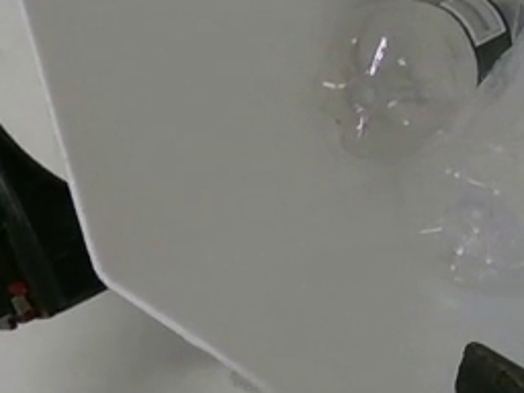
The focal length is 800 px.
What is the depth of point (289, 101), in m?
0.314
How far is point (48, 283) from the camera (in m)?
0.376
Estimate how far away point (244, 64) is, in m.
0.289
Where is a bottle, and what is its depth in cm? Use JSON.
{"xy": [406, 62], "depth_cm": 34.2}
